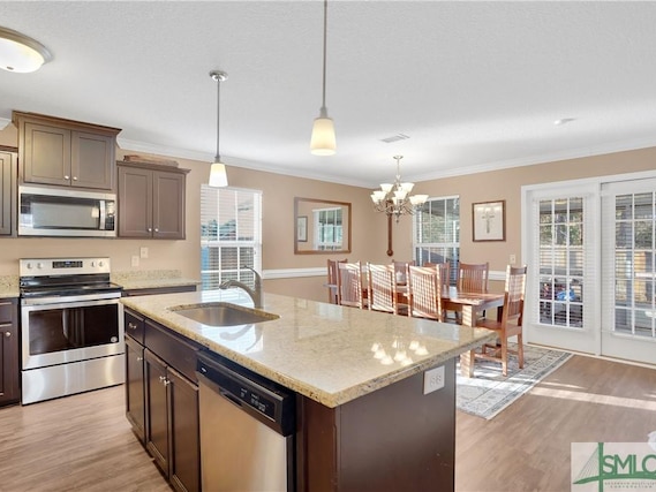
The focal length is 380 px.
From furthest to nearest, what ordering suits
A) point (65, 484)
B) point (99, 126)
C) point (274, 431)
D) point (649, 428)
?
point (99, 126)
point (649, 428)
point (65, 484)
point (274, 431)

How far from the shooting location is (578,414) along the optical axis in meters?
2.85

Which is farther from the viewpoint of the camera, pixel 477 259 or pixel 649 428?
pixel 477 259

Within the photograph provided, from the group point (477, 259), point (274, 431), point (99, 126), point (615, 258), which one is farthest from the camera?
point (477, 259)

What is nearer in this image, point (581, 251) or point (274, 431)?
point (274, 431)

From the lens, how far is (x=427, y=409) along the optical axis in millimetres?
1368

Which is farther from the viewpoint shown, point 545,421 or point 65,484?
point 545,421

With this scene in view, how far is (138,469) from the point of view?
216cm

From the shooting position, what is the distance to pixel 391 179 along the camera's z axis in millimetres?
6288

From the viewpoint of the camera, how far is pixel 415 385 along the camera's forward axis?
1.31 m

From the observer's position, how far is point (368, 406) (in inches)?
45.5

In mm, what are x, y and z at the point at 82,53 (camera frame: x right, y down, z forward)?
(-1437, -1126, 2186)

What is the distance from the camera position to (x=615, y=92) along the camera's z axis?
2.82 m

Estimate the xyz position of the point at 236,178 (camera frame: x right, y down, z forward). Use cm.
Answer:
(-119, -89, 491)

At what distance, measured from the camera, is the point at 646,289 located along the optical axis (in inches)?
161

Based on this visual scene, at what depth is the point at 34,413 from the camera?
9.42 ft

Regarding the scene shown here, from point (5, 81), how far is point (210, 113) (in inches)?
54.3

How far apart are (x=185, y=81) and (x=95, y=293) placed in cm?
199

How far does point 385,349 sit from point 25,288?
3.37 m

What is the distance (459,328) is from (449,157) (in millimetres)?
3600

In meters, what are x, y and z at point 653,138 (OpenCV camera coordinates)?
(3.34, -1.10, 3.96)

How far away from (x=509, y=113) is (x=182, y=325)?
3.07m

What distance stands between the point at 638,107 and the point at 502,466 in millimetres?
2984
